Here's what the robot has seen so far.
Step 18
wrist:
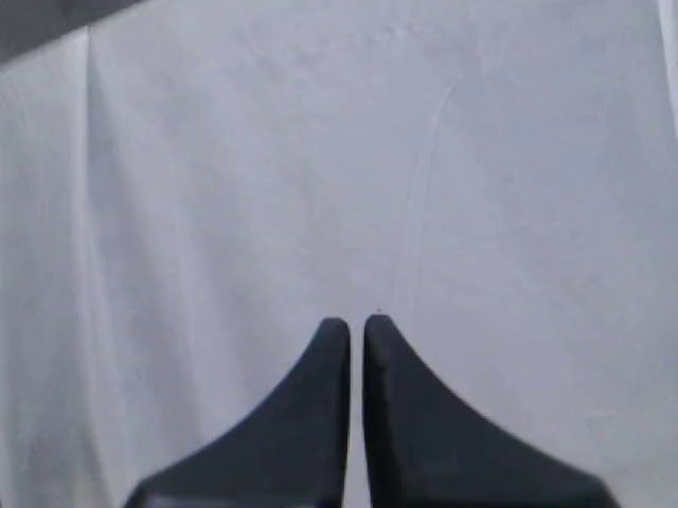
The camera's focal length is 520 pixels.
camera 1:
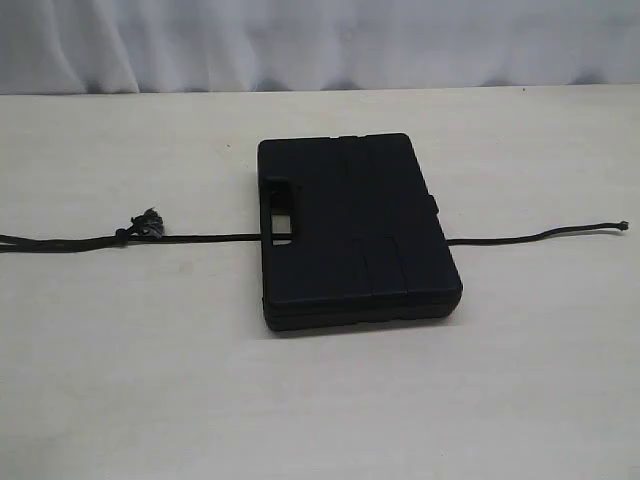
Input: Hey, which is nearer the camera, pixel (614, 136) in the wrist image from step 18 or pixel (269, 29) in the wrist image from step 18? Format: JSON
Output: {"answer": "pixel (614, 136) in the wrist image from step 18"}
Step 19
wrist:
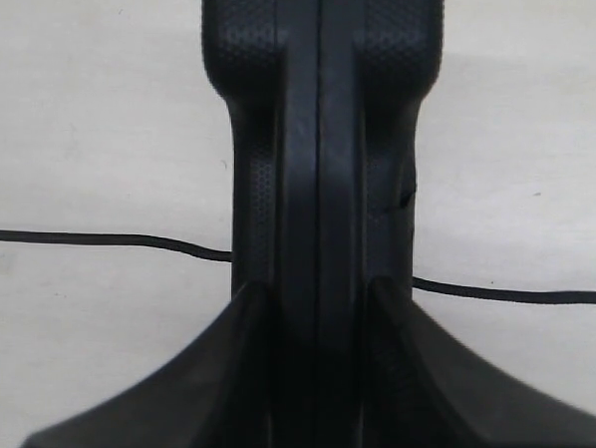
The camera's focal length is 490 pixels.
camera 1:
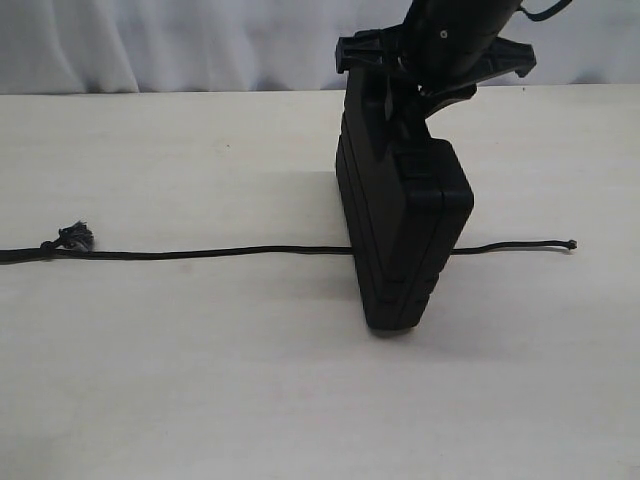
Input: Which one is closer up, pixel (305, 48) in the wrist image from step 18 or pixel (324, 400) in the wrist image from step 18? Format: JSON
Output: {"answer": "pixel (324, 400) in the wrist image from step 18"}
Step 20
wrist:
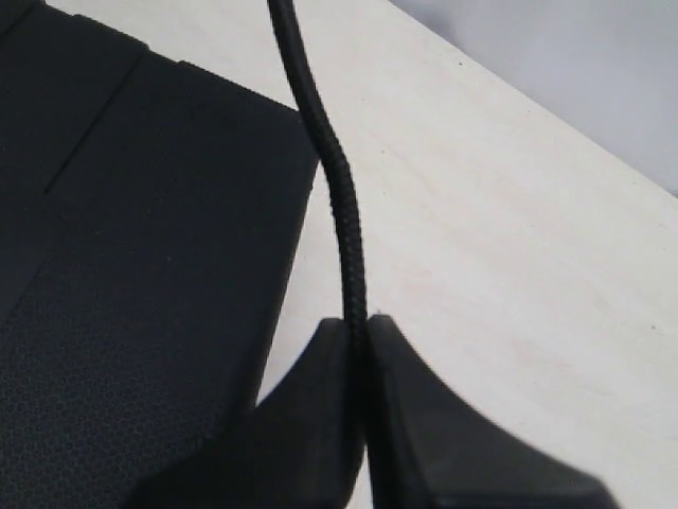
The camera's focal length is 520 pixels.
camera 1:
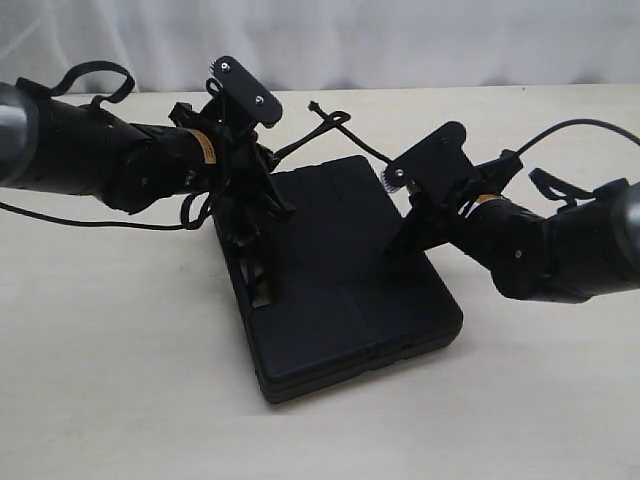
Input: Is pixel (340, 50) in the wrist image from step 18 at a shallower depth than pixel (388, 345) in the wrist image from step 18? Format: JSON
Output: {"answer": false}
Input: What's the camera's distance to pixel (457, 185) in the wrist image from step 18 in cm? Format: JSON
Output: {"answer_cm": 39.6}
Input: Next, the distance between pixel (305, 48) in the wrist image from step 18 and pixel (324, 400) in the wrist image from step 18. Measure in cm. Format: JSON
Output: {"answer_cm": 39.9}
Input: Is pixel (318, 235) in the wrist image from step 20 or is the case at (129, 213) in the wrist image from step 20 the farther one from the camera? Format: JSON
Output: {"answer": "pixel (318, 235) in the wrist image from step 20"}
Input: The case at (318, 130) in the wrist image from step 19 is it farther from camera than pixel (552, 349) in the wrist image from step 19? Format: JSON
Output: {"answer": false}
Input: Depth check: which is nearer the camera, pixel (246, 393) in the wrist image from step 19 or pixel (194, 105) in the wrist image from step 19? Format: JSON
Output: {"answer": "pixel (246, 393) in the wrist image from step 19"}
